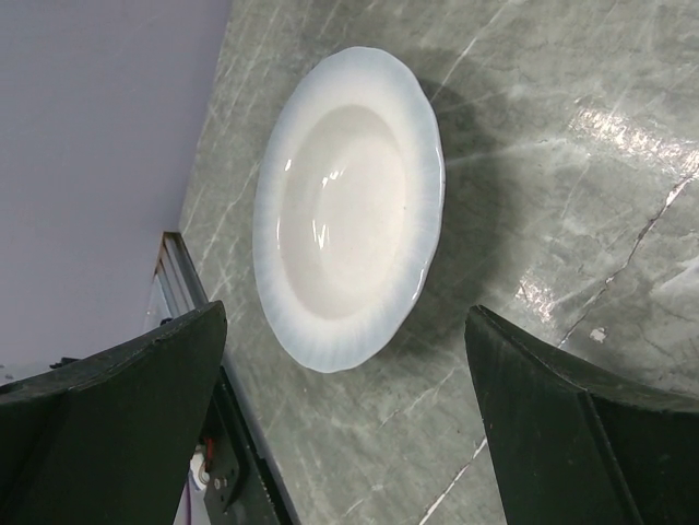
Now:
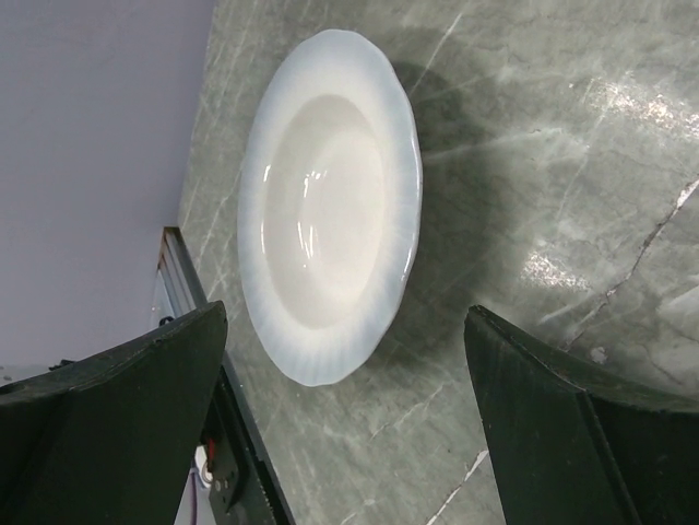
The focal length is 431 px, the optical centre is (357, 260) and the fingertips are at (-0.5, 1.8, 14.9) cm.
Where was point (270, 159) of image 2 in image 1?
[288, 163]
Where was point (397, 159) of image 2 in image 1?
[420, 162]
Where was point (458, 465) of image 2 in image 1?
[467, 444]
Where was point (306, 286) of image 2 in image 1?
[321, 280]
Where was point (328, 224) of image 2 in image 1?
[343, 223]
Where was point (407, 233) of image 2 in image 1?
[430, 226]
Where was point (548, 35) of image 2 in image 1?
[555, 59]
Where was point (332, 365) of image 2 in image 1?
[351, 352]
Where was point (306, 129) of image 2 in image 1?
[326, 136]
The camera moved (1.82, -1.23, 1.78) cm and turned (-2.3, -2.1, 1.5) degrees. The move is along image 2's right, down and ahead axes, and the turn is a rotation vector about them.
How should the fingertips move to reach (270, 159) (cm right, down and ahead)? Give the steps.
Match in image 1: (288, 163)
Lens distortion: small
Without the rotation = (288, 163) rotated by (2.3, 2.1, -1.5) degrees = (301, 147)
Shift in x = 301 - 270 = 31 px
Pixels from centre = 301 - 357 = -56 px
Depth = (focal length * move right - pixels from centre * move ahead) / shift = (431 * 1.82 - (-56) * 1.78) / 31 = (784.42 - (-99.68)) / 31 = 884.1 / 31 = 28.5 cm
Right of the camera = (x - centre x) * depth / focal length = (270 - 357) * 28.5 / 431 = -5.8 cm
Down from the camera = (y - centre y) * depth / focal length = (159 - 260) * 28.5 / 431 = -6.7 cm
From the fingertips = (right, down, depth) - fingertips = (-5.8, -6.7, 28.5) - (-0.5, 1.8, 14.9) = (-5.3, -8.5, 13.6) cm
If I closed now, would that point be between the fingertips? no
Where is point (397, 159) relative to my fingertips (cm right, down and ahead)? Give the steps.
Match in image 1: (420, 162)
Lens distortion: small
Without the rotation = (420, 162) rotated by (2.3, 2.1, -1.5) degrees = (434, 141)
Shift in x = 434 - 397 = 37 px
Pixels from centre = 434 - 357 = 77 px
Depth = (focal length * move right - pixels from centre * move ahead) / shift = (431 * 1.82 - 77 * 1.78) / 37 = (784.42 - 137.06) / 37 = 647.36 / 37 = 17.5 cm
Right of the camera = (x - centre x) * depth / focal length = (397 - 357) * 17.5 / 431 = 1.6 cm
Down from the camera = (y - centre y) * depth / focal length = (159 - 260) * 17.5 / 431 = -4.1 cm
From the fingertips = (right, down, depth) - fingertips = (1.6, -4.1, 17.5) - (-0.5, 1.8, 14.9) = (2.1, -5.9, 2.6) cm
If I closed now, would that point be between the fingertips? no
